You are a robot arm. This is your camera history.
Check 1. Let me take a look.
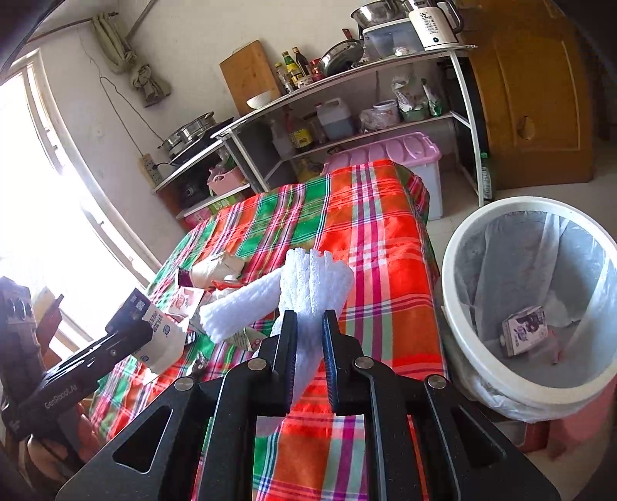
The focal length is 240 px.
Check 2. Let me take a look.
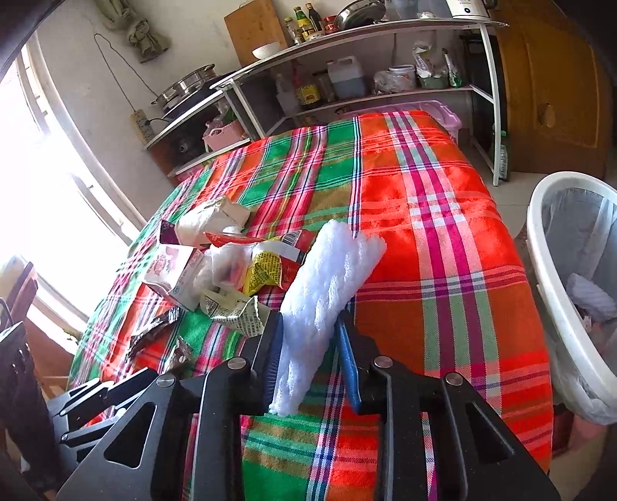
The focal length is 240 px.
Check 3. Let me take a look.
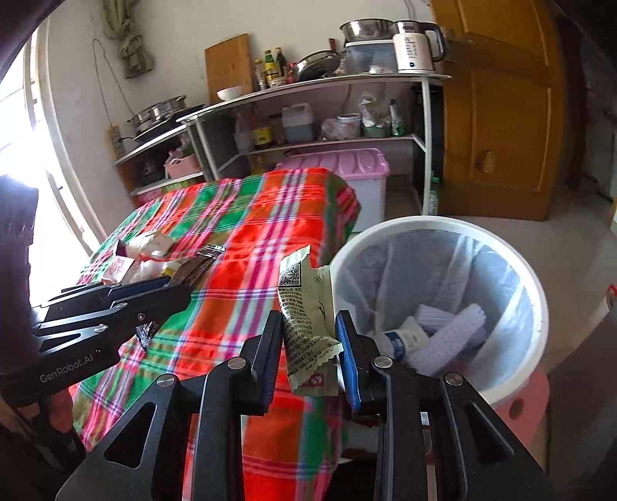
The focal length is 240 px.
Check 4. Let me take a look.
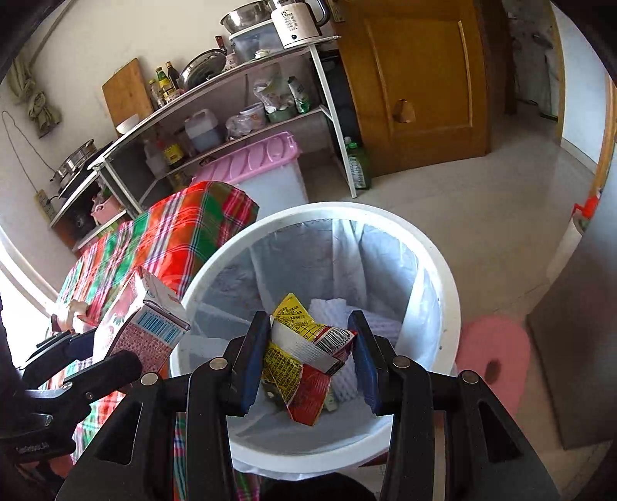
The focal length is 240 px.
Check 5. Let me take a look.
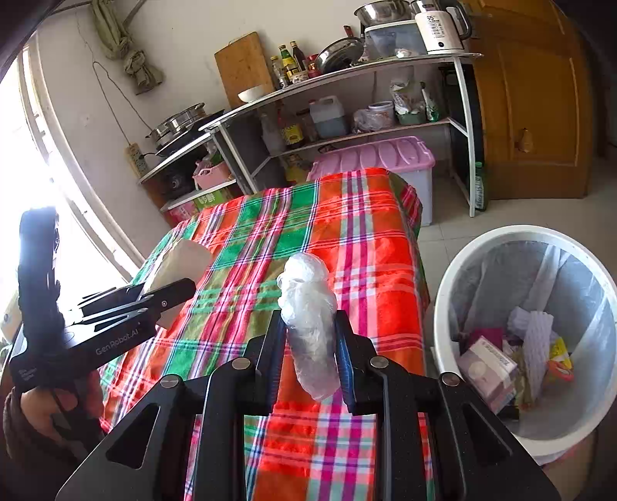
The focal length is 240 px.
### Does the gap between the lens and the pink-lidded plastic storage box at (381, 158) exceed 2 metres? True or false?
False.

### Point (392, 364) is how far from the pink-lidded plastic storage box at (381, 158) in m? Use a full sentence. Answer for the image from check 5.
distance from the pink-lidded plastic storage box at (381, 158) to point (392, 364) is roughly 0.966 metres

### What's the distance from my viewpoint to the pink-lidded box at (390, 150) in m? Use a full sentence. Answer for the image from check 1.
The distance between the camera and the pink-lidded box at (390, 150) comes out to 0.915 metres.

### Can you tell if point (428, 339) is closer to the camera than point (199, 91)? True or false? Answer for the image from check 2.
True.

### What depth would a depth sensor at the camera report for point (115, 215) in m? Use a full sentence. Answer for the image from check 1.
The image puts point (115, 215) at a depth of 1.053 metres.

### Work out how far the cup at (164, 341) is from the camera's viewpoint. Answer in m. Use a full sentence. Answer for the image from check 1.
The image puts the cup at (164, 341) at a depth of 0.154 metres.

